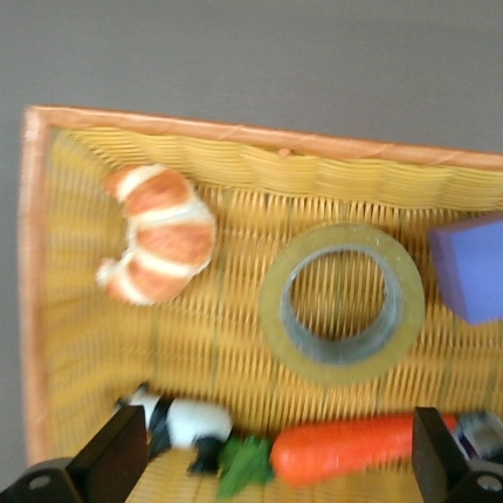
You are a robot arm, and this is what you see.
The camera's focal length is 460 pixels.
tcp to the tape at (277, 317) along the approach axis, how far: Roughly 5.9 inches
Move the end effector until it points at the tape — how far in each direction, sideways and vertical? 0.4 inches to the left / 0.4 inches up
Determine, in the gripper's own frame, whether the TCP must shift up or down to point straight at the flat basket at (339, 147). Up
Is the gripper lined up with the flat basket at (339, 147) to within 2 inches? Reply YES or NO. NO
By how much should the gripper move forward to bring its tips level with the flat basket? Roughly 5.1 inches
